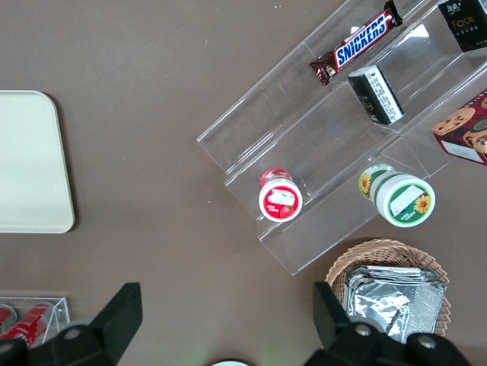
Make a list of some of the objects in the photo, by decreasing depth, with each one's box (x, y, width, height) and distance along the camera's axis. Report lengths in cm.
clear acrylic display stand: [0, 297, 70, 50]; 62.3 cm
red soda can: [0, 302, 53, 46]; 56.0 cm
white rectangular tray: [0, 91, 75, 142]; 55.8 cm
round wicker basket: [325, 239, 125, 97]; 54.9 cm
silver foil package: [343, 265, 103, 78]; 51.4 cm
clear plastic bin: [197, 0, 239, 173]; 49.7 cm
chocolate candy bar: [310, 1, 93, 84]; 45.0 cm
clear acrylic display stand: [198, 0, 289, 274]; 44.4 cm
white red-labeled container: [259, 168, 44, 54]; 36.9 cm
red cookie box: [432, 89, 55, 76]; 31.3 cm
white red-labeled container: [359, 163, 76, 64]; 30.4 cm

